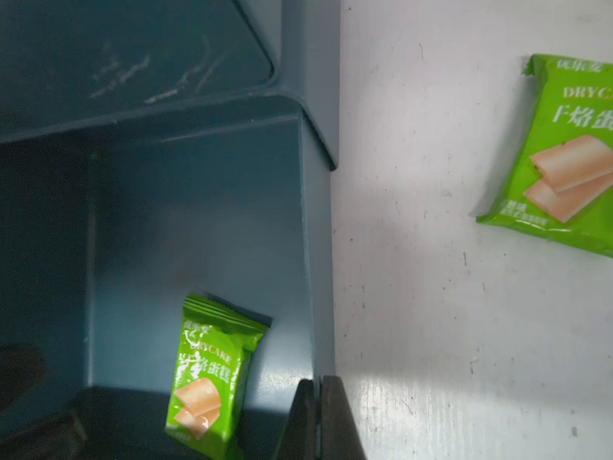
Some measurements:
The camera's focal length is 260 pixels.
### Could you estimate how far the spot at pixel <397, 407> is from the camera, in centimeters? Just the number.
13.5

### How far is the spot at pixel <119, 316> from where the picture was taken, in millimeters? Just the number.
173

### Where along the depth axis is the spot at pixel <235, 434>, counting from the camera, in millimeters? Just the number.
146

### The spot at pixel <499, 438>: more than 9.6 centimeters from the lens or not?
yes

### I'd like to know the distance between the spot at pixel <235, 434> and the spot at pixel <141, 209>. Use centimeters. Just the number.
14.6

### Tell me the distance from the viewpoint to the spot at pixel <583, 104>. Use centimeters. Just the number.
11.5

